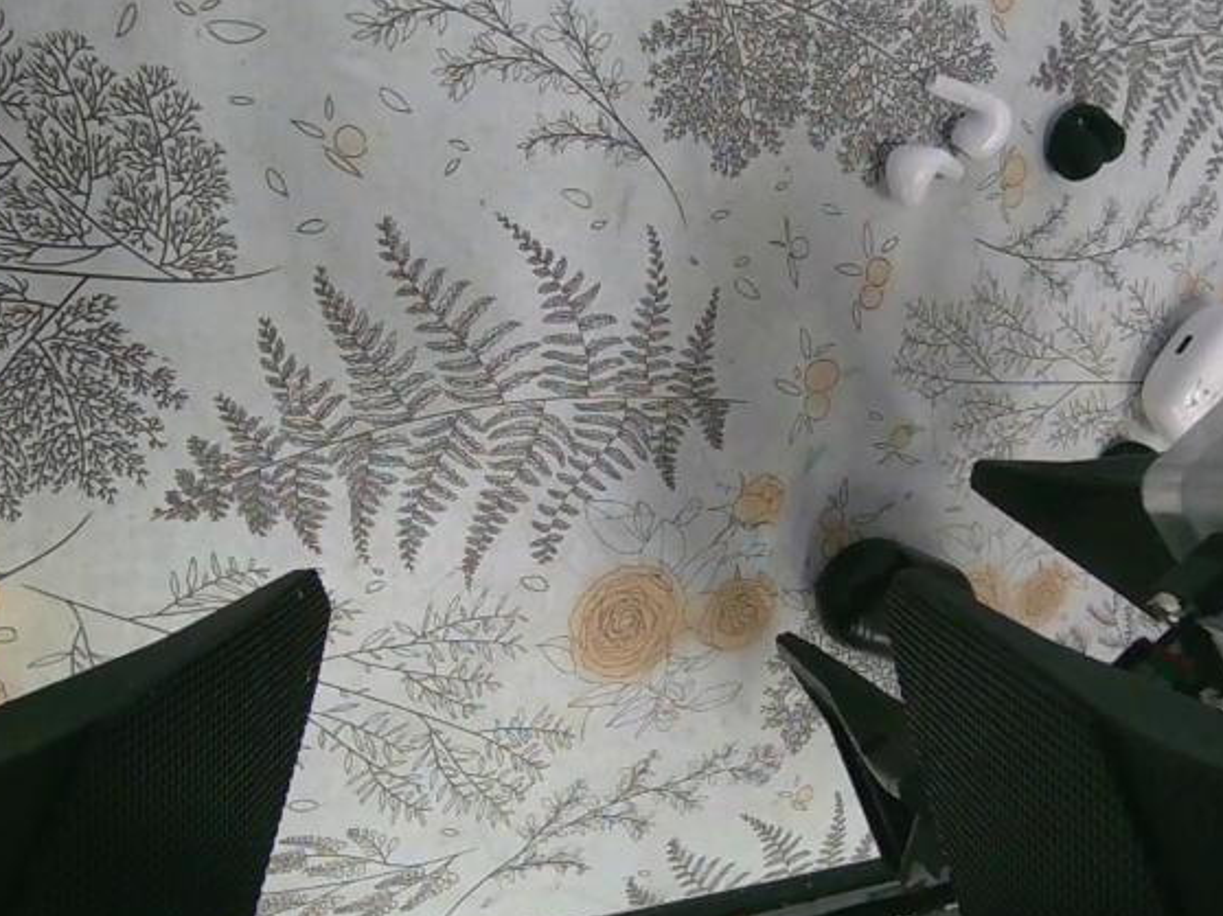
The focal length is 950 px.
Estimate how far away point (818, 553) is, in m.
0.320
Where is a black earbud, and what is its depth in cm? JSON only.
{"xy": [1088, 134], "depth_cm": 30.1}
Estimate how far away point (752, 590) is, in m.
0.312
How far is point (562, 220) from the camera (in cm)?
24.6
